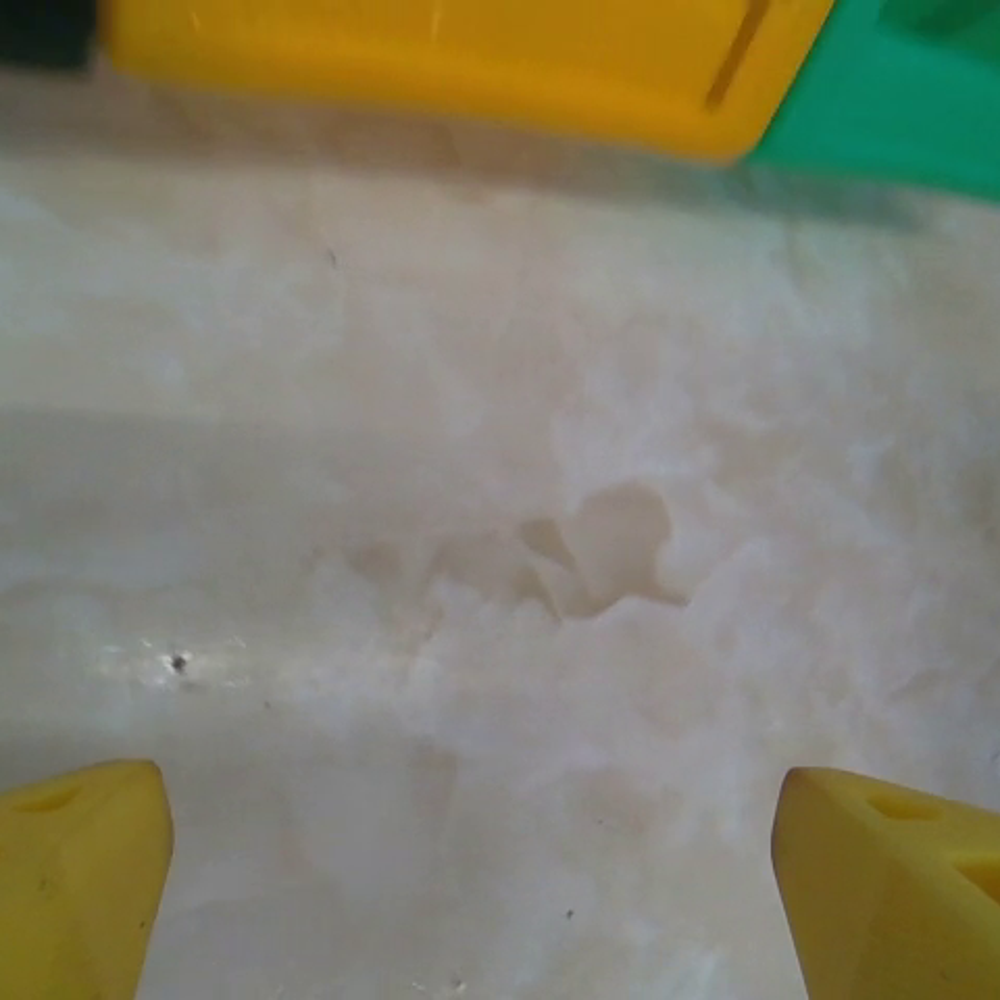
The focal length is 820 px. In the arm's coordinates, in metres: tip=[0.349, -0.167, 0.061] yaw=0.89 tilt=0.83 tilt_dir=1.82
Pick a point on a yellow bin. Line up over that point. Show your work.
Yellow bin: at (684, 78)
Where the gripper would land: (312, 761)
Error right in the image ~ 0.048 m
Error up in the image ~ 0.117 m
Image right, in the arm's axes = (cos(yaw), sin(yaw)) = (cos(0.89), sin(0.89)) = (0.629, 0.777)
Image up, in the arm's axes = (-sin(yaw), cos(yaw)) = (-0.777, 0.629)
Move = error right * image right + error up * image up = 0.048 * (0.629, 0.777) + 0.117 * (-0.777, 0.629) = (-0.061, 0.111) m
Target = tip + move = (0.349, -0.167) + (-0.061, 0.111) = (0.288, -0.056) m
Length of the move = sqrt((-0.061)**2 + 0.111**2) = 0.127 m
Already lined up (within 0.02 m)? 0.127 >= 0.02, so no
